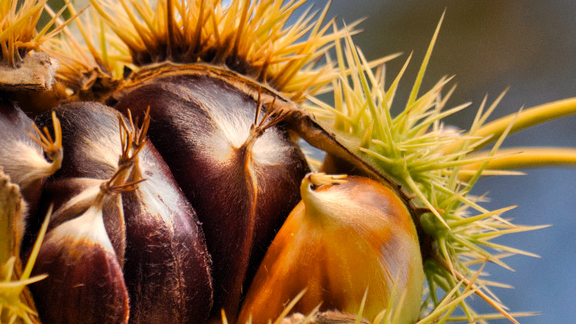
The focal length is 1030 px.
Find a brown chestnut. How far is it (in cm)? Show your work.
Location: (222, 167)
Edge pixels: (182, 74), (260, 259)
Apparent size = √((260 - 182)² + (259 - 74)²) = 201 px
Physical size ≈ 2.4 cm
Depth = focal length × physical size / apparent size = 1030 × 2.4 / 201 = 12.3 cm
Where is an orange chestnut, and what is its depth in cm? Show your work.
Location: (340, 256)
Edge pixels: (242, 301), (415, 227)
Apparent size = √((415 - 242)² + (301 - 227)²) = 188 px
Physical size ≈ 2.1 cm
Depth = focal length × physical size / apparent size = 1030 × 2.1 / 188 = 11.5 cm
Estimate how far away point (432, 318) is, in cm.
11.6
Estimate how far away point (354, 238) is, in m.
0.114
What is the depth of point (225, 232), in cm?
12.1
